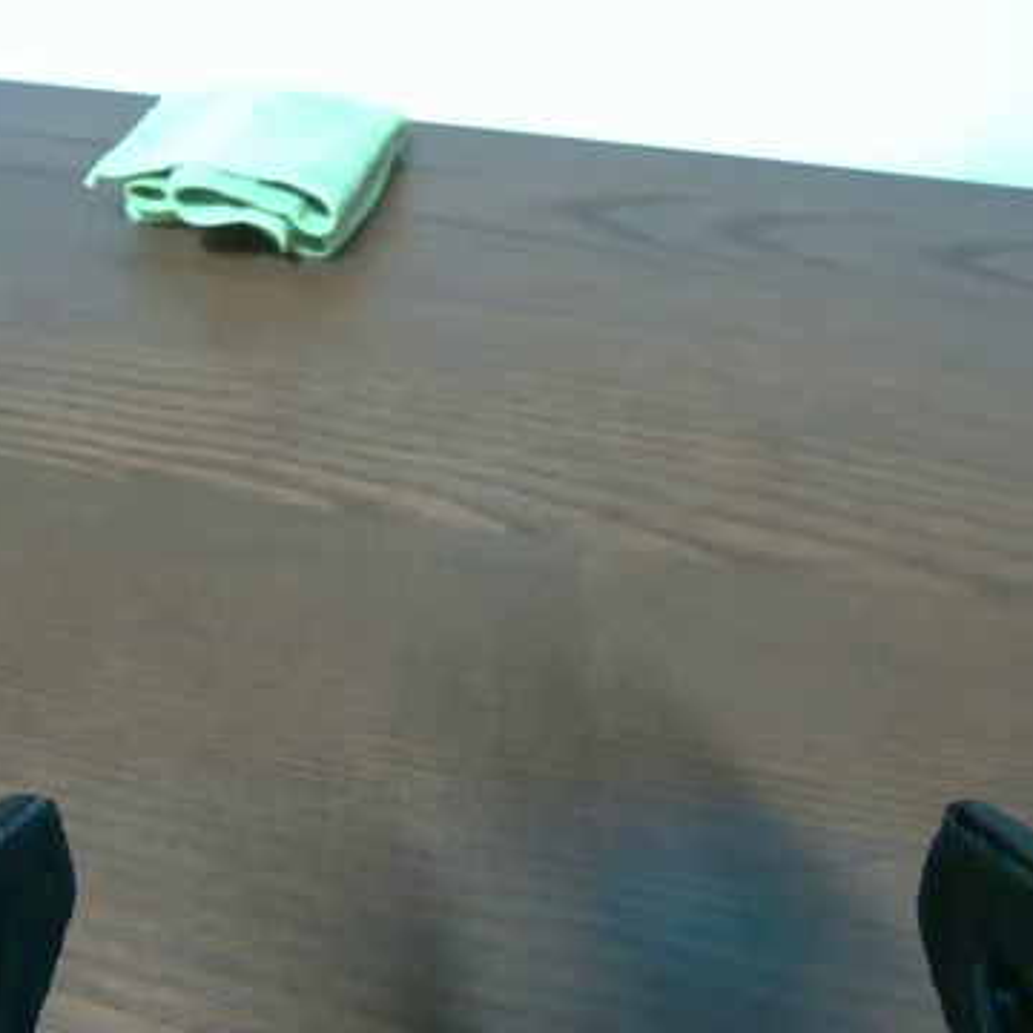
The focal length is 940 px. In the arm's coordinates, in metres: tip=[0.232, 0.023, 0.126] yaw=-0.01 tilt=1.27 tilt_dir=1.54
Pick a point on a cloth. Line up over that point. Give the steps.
Cloth: pixel (268, 162)
Spot straight below the gripper: below the image
Offset right in the image ~ -0.099 m
Offset up in the image ~ 0.388 m
Image right, in the arm's axes = (cos(yaw), sin(yaw)) = (cos(-0.01), sin(-0.01)) = (1.000, -0.010)
Image up, in the arm's axes = (-sin(yaw), cos(yaw)) = (0.010, 1.000)
Move = offset right * image right + offset up * image up = -0.099 * (1.000, -0.010) + 0.388 * (0.010, 1.000) = (-0.095, 0.389) m
Goal = tip + move = (0.232, 0.023) + (-0.095, 0.389) = (0.137, 0.412) m
Distance to move = sqrt((-0.095)**2 + 0.389**2) = 0.400 m
Lined up before moving (within 0.02 m)? 0.400 >= 0.02, so no
